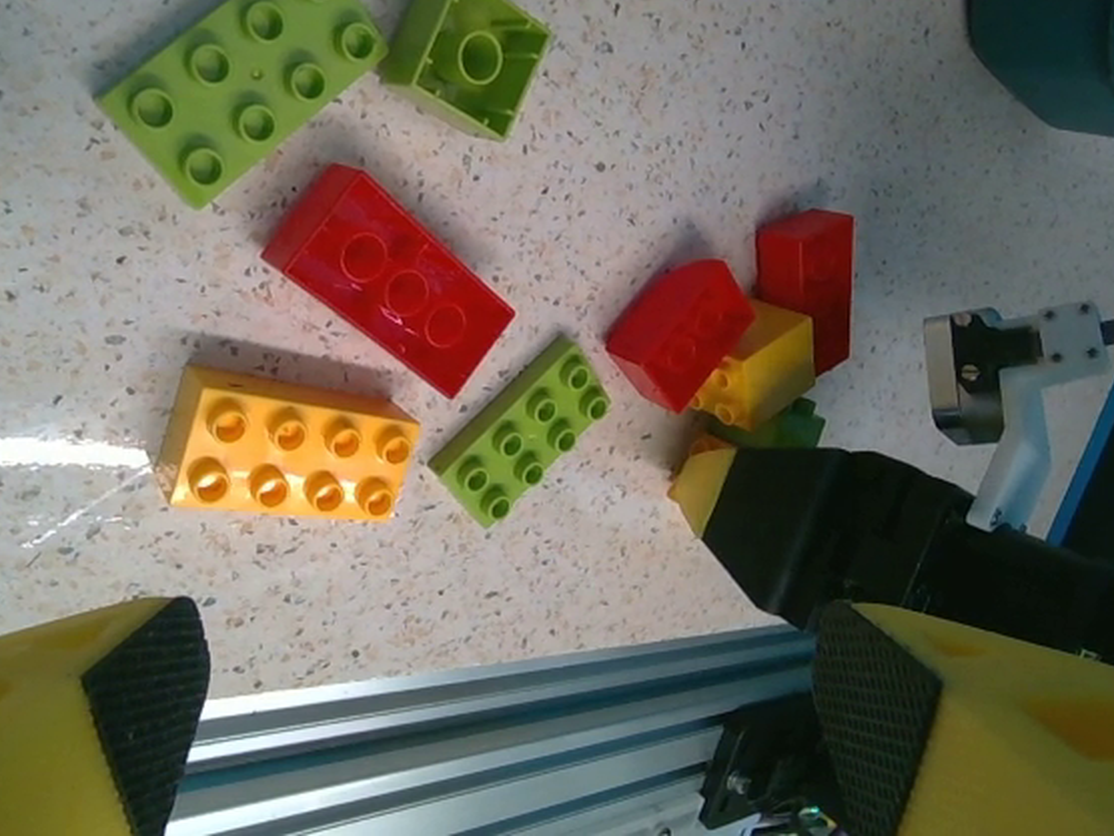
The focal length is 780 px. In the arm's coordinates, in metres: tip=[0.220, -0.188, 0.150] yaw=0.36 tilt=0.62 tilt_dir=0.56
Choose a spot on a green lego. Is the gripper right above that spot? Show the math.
Green lego: at (243, 79)
Going straight down, the gripper lands at: (201, 332)
Error right in the picture ≈ 0.015 m
Error up in the picture ≈ 0.062 m
Picture right, in the arm's axes = (cos(yaw), sin(yaw)) = (cos(0.36), sin(0.36)) = (0.936, 0.352)
Picture up, in the arm's axes = (-sin(yaw), cos(yaw)) = (-0.352, 0.936)
Move = error right * picture right + error up * picture up = 0.015 * (0.936, 0.352) + 0.062 * (-0.352, 0.936) = (-0.008, 0.063) m
Target = tip + move = (0.220, -0.188) + (-0.008, 0.063) = (0.212, -0.125) m
Distance to move = sqrt((-0.008)^2 + 0.063^2) = 0.064 m
Lined up (within 0.02 m)? 0.064 >= 0.02, so no
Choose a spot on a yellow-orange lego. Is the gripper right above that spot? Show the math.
Yellow-orange lego: at (269, 446)
Going straight down, the gripper lands at: (201, 332)
Error right in the picture ≈ 0.009 m
Error up in the picture ≈ -0.028 m
Picture right, in the arm's axes = (cos(yaw), sin(yaw)) = (cos(0.36), sin(0.36)) = (0.936, 0.352)
Picture up, in the arm's axes = (-sin(yaw), cos(yaw)) = (-0.352, 0.936)
Move = error right * picture right + error up * picture up = 0.009 * (0.936, 0.352) + (-0.028) * (-0.352, 0.936) = (0.018, -0.023) m
Target = tip + move = (0.220, -0.188) + (0.018, -0.023) = (0.238, -0.211) m
Distance to move = sqrt(0.018^2 + (-0.023)^2) = 0.029 m
Lined up (within 0.02 m)? 0.029 >= 0.02, so no
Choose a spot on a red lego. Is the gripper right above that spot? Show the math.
Red lego: at (349, 245)
Going straight down, the gripper lands at: (201, 332)
Error right in the picture ≈ 0.033 m
Error up in the picture ≈ 0.022 m
Picture right, in the arm's axes = (cos(yaw), sin(yaw)) = (cos(0.36), sin(0.36)) = (0.936, 0.352)
Picture up, in the arm's axes = (-sin(yaw), cos(yaw)) = (-0.352, 0.936)
Move = error right * picture right + error up * picture up = 0.033 * (0.936, 0.352) + 0.022 * (-0.352, 0.936) = (0.023, 0.032) m
Target = tip + move = (0.220, -0.188) + (0.023, 0.032) = (0.243, -0.156) m
Distance to move = sqrt(0.023^2 + 0.032^2) = 0.039 m
Lined up (within 0.02 m)? 0.039 >= 0.02, so no
